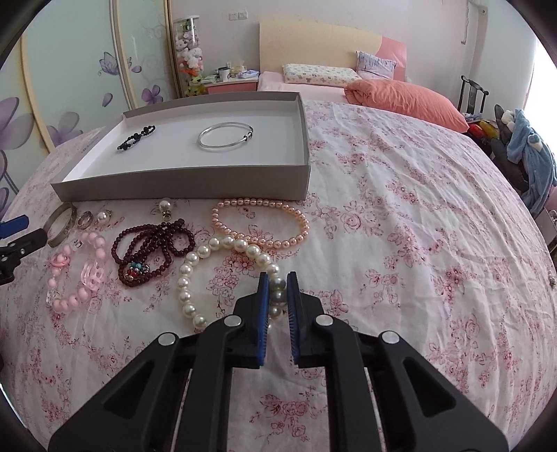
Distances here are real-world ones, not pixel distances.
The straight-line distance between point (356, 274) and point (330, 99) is 1395 millimeters.
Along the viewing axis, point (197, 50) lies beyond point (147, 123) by 1081 millimeters.
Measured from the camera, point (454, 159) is 243 millimeters away.
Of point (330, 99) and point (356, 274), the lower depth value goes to point (356, 274).
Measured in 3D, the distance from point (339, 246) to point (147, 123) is 367 millimeters.
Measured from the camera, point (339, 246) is 147 millimeters away.
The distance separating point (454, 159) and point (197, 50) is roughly 2150 millimeters.
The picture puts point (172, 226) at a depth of 152 millimeters.
